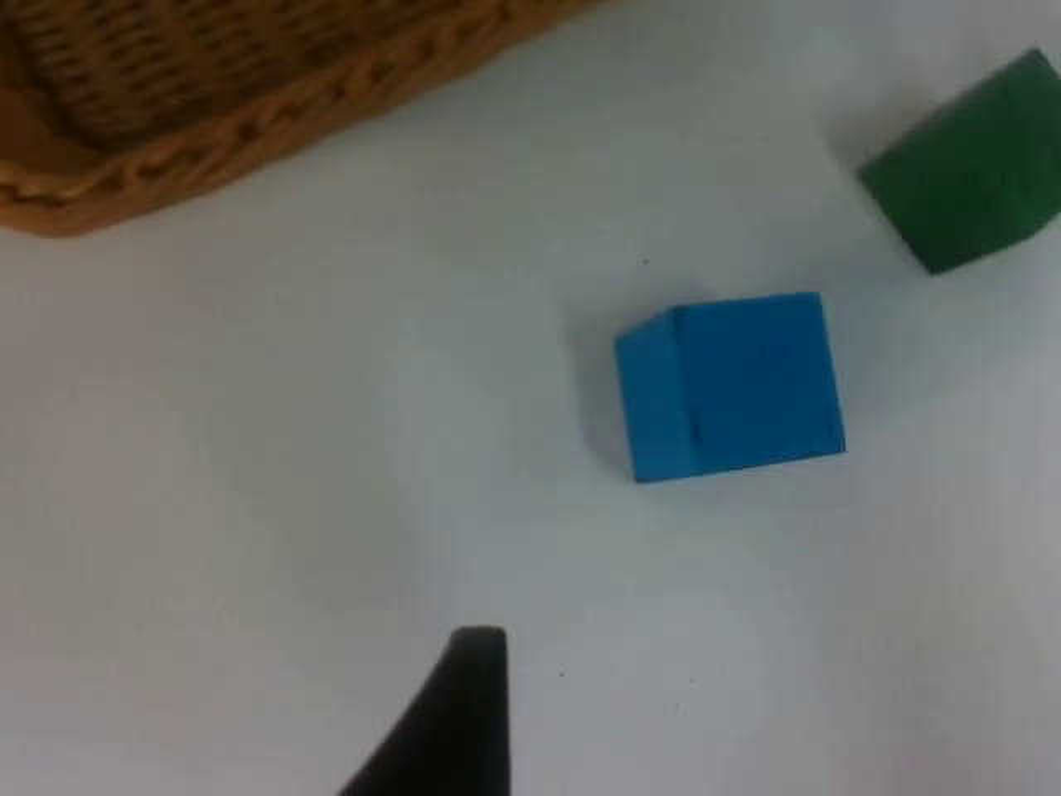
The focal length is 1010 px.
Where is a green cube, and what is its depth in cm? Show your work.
Location: (967, 186)
Endpoints: (945, 106), (1032, 236)
Apparent span = sqrt((1032 - 945)^2 + (236 - 106)^2) = 156 px
Real span: about 5.3 cm
Depth = focal length * real span / apparent span = 1010 * 5.3 / 156 = 34.3 cm
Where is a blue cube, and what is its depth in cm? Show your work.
Location: (726, 382)
Endpoints: (624, 401), (832, 368)
Apparent span = sqrt((832 - 624)^2 + (401 - 368)^2) = 211 px
Real span: about 6.5 cm
Depth = focal length * real span / apparent span = 1010 * 6.5 / 211 = 31.1 cm
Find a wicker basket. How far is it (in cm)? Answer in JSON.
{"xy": [141, 103], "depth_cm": 29.6}
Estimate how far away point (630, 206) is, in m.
0.344
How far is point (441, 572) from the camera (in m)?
0.310
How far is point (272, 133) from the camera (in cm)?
25.2
